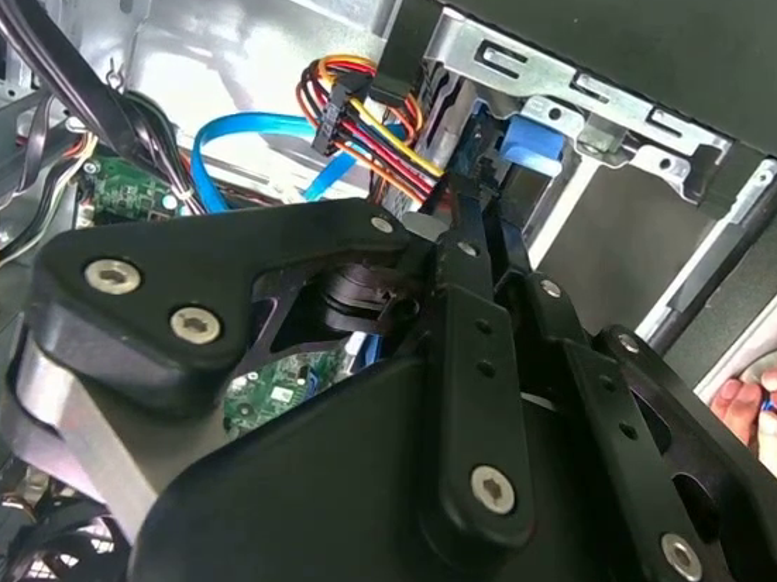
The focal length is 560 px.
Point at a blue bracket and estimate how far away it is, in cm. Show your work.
Position in the image: (530, 144)
Endpoints: (506, 135), (560, 156)
Size in pixels = √((560 - 506)² + (156 - 135)²) = 58 px
True size ≈ 1.6 cm
Distance from the camera = focal length × true size / size in pixels = 560 × 1.6 / 58 = 15.4 cm
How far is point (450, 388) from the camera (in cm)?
7.4
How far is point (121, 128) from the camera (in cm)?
19.1
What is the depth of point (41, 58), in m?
0.162
